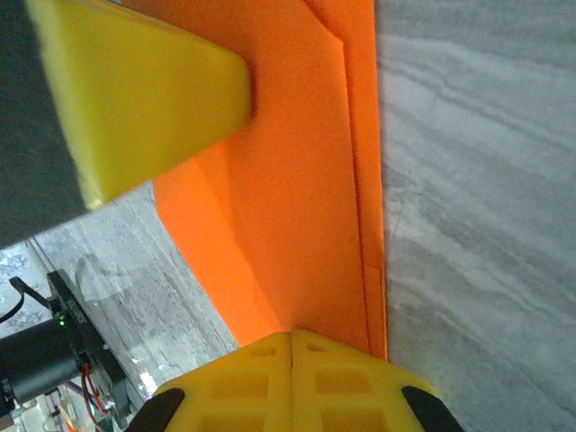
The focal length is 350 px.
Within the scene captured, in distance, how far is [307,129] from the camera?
7.0 cm

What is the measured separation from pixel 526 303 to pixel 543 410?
0.058ft

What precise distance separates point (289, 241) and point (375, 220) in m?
0.025

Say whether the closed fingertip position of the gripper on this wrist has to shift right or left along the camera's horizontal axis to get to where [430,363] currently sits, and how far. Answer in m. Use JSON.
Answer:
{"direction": "right", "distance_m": 0.026}

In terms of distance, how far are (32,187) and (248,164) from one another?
0.145 feet

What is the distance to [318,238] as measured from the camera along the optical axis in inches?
2.99

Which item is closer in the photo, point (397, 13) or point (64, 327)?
point (397, 13)

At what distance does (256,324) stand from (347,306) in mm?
40

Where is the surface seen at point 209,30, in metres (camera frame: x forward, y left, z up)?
(0.085, 0.019, 0.045)

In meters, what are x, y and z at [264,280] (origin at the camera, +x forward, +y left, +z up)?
(0.096, 0.007, -0.017)

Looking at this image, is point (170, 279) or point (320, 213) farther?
point (170, 279)

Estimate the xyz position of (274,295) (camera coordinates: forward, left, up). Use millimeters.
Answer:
(93, 4, -21)

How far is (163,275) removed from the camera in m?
0.155

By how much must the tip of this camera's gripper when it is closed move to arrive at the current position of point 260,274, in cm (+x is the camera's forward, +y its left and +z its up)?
(0.3, 0.9, 1.9)

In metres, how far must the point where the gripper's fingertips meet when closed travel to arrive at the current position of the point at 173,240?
0.069

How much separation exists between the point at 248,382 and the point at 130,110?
0.189 ft

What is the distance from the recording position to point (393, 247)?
0.065 meters

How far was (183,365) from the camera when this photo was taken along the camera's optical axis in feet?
0.550

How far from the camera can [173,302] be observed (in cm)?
15.5

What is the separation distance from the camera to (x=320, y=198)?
0.072m

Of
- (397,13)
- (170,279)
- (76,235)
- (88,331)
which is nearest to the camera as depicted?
(397,13)

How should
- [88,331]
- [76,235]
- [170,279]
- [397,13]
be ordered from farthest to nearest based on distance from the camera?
[88,331], [76,235], [170,279], [397,13]

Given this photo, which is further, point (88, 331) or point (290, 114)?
point (88, 331)

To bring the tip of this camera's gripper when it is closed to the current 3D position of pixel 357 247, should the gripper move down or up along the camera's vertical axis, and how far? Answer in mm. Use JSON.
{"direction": "up", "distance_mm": 29}

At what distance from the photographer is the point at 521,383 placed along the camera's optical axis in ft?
0.179

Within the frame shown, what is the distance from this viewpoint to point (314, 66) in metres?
0.064

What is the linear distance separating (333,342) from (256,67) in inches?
2.54
